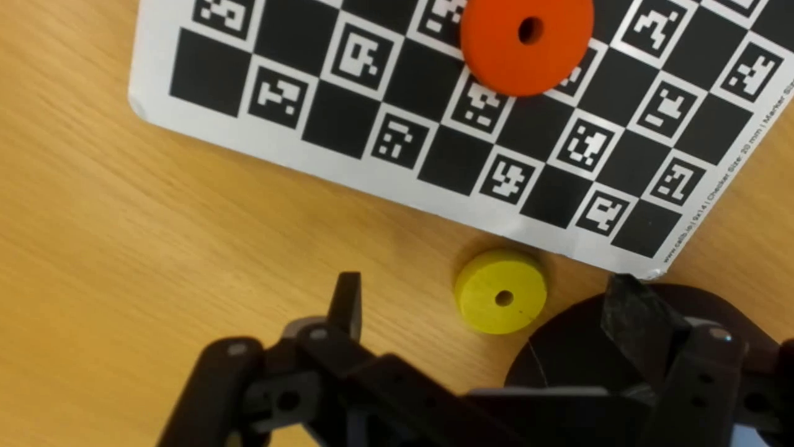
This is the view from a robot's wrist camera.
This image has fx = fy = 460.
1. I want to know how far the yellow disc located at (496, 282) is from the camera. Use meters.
0.177 meters
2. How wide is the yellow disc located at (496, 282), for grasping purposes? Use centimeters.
3.6 centimeters
